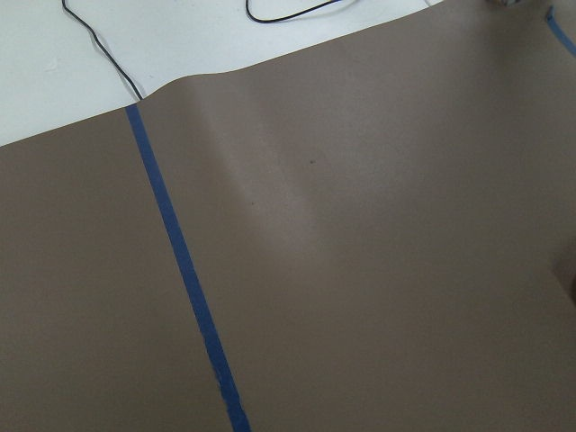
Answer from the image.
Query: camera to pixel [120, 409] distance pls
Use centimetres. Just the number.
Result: 25.9
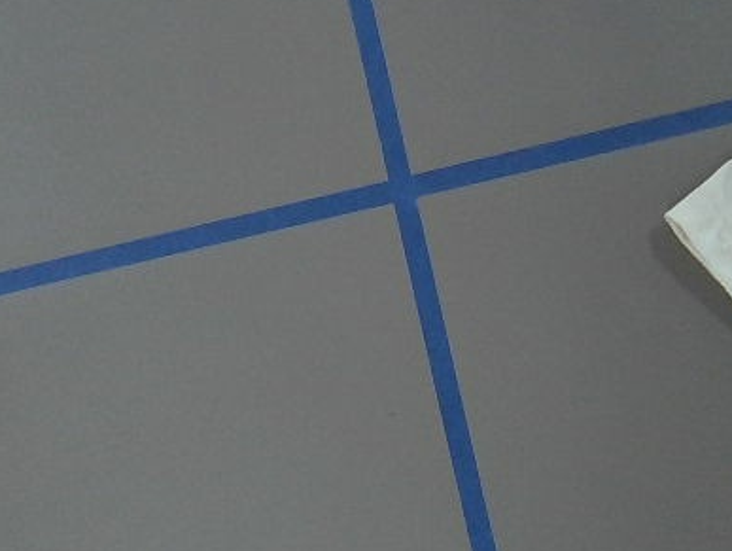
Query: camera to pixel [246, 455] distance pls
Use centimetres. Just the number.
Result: 38.9
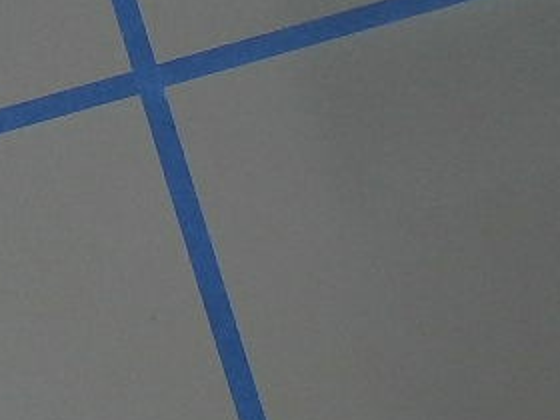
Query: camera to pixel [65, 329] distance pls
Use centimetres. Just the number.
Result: 35.0
